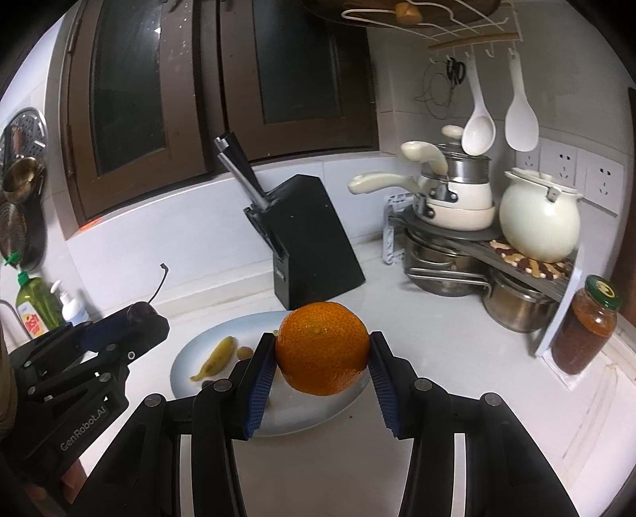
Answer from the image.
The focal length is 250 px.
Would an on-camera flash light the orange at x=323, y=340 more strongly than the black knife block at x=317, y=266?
yes
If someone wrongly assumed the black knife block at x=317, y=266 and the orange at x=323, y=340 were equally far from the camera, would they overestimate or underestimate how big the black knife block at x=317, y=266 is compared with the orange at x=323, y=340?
underestimate
